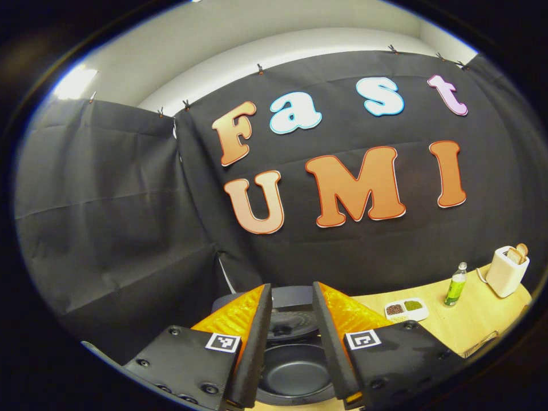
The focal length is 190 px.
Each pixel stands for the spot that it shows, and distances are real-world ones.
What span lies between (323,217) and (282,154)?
0.347 meters

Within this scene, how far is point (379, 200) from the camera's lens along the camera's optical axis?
59.5cm

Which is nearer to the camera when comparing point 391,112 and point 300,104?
point 391,112

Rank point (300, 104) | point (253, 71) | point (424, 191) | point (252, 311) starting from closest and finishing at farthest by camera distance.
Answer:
point (252, 311) < point (424, 191) < point (300, 104) < point (253, 71)

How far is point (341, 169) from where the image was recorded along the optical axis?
2.097 ft

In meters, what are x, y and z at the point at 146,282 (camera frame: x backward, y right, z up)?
(-0.554, -0.534, -0.357)

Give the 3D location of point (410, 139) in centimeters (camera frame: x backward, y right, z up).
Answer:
(-50.5, 51.4, 29.1)

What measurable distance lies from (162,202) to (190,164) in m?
0.347

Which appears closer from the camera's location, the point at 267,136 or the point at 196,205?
the point at 267,136

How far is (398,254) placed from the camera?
590 mm

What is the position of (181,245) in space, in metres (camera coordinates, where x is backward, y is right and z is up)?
(-0.825, -0.477, -0.230)

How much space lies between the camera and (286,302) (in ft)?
0.676

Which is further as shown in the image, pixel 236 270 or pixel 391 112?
pixel 236 270

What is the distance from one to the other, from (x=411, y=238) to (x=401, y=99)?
658mm

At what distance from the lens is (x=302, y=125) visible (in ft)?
2.298

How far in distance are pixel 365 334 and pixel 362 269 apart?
2.402 feet

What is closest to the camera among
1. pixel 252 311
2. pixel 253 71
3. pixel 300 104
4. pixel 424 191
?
pixel 252 311

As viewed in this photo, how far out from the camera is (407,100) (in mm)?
473

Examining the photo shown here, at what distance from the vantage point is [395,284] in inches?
23.97

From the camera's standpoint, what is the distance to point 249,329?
0.258 feet

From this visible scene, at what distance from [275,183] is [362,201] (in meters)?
0.375

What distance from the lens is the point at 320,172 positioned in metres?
0.677

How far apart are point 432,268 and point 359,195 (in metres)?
0.532
